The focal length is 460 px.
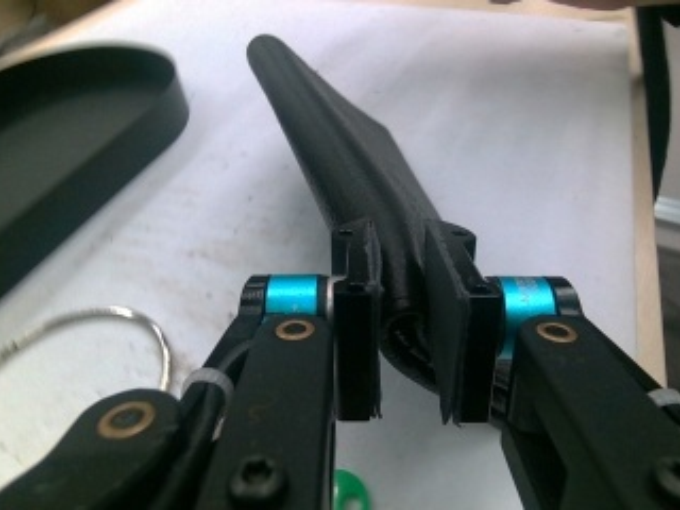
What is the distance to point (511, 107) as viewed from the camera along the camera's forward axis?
0.306 metres

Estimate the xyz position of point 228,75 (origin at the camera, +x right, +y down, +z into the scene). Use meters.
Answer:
(-0.089, -0.145, 0.375)

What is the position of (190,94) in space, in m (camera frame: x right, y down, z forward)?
(-0.114, -0.123, 0.357)

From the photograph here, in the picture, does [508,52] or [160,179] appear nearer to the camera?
[160,179]

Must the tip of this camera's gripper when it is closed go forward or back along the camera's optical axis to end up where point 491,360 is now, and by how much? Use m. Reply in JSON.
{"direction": "back", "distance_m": 0.034}

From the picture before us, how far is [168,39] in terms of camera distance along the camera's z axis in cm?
43.8

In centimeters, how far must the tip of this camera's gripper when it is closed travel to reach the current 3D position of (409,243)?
1.1

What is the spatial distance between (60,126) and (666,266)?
0.444 m

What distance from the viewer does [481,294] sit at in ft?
0.254

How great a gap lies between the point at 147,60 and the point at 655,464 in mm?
388

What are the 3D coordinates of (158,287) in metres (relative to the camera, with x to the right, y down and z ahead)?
(-0.087, 0.016, 0.224)

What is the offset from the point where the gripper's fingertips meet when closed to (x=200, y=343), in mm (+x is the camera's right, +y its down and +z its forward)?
(-74, 30, 88)

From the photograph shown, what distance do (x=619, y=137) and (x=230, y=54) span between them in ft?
1.024

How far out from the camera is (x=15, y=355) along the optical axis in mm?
205

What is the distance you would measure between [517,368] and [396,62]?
34.0 cm

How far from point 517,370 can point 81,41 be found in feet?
1.706

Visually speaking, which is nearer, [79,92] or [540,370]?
[540,370]

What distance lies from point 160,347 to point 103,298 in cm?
4.6

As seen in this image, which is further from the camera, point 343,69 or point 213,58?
point 213,58

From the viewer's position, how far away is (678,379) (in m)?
0.265

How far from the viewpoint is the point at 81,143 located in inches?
12.69

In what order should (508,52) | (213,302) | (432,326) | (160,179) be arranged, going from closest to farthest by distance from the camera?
(432,326) < (213,302) < (160,179) < (508,52)

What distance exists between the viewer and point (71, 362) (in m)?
0.200

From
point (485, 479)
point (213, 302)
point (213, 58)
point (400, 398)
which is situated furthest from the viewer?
point (213, 58)

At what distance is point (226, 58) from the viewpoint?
39.8cm

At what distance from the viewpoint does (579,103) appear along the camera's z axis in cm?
30.3

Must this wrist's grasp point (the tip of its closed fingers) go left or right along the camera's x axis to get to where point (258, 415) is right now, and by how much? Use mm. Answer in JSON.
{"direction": "left", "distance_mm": 24}
